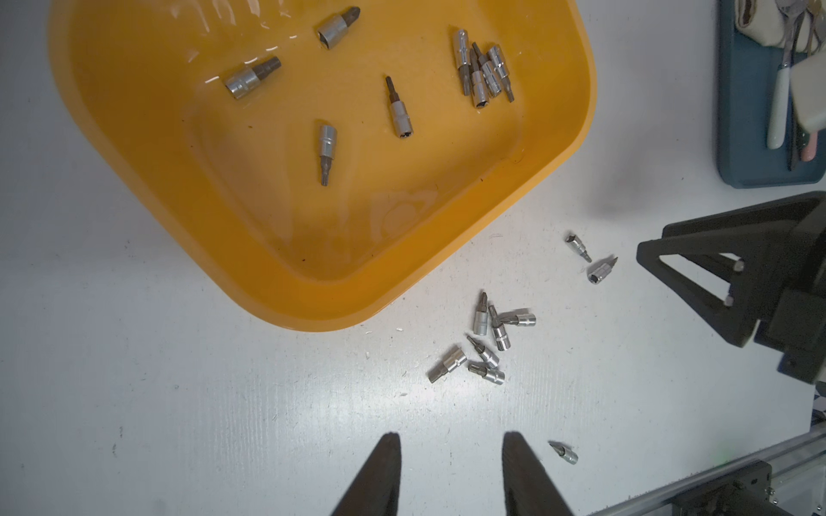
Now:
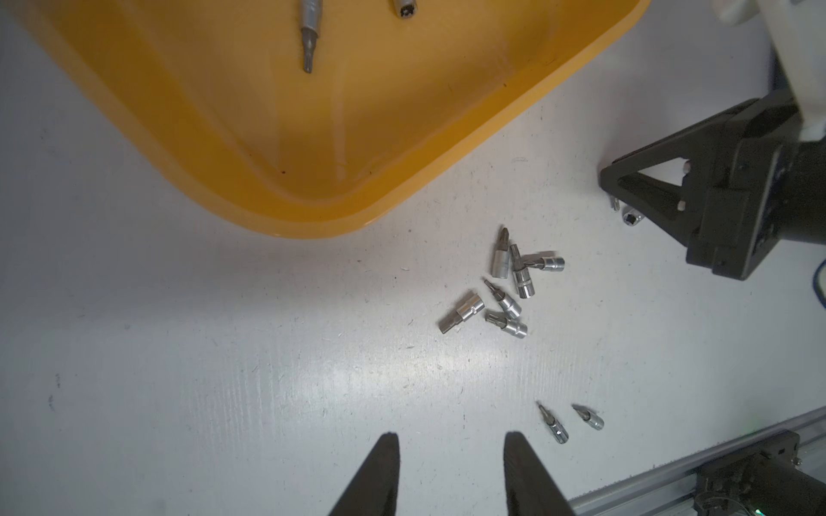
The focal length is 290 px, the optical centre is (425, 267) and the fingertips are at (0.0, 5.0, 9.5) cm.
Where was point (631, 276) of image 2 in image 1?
[598, 326]
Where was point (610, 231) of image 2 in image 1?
[577, 289]
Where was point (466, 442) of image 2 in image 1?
[453, 477]
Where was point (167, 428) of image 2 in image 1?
[201, 469]
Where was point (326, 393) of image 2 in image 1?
[332, 436]
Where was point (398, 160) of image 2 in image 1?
[393, 245]
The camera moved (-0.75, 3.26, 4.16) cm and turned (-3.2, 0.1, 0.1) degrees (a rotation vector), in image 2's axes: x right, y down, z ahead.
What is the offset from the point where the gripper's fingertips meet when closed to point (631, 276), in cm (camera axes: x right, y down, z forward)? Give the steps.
Same point in image 1: (598, 326)
Lens distortion: small
Without the rotation = (598, 326) rotated by (3.2, -0.1, -0.1) degrees = (596, 309)
Disparity in x = 596 - 631 = -35 px
Pixels from centre = 596 - 425 = 171 px
Depth = (focal length * move right - pixels from centre * move ahead) / disparity = (290 * (-0.75) - 171 * 4.16) / (-35) = (-217.5 - 711.36) / (-35) = -928.86 / (-35) = 26.5 cm
Right of the camera = (x - centre x) * depth / focal length = (631 - 425) * 26.5 / 290 = 18.8 cm
Down from the camera = (y - centre y) * depth / focal length = (276 - 267) * 26.5 / 290 = 0.8 cm
Offset = (right, down, depth) - fingertips = (18.8, 0.8, 26.5) - (0.0, 5.0, 9.5) = (18.8, -4.2, 17.0) cm
Between the fingers? no
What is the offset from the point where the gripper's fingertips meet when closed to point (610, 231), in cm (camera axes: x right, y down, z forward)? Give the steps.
Same point in image 1: (577, 289)
Lens distortion: small, but non-square pixels can throw off triangulation
Estimated depth ~ 24.9 cm
Right of the camera ~ 15.9 cm
Down from the camera ~ -2.9 cm
Offset = (right, down, depth) - fingertips = (15.9, -2.9, 24.9) - (0.0, 5.0, 9.5) = (15.9, -7.9, 15.4) cm
Between the fingers? no
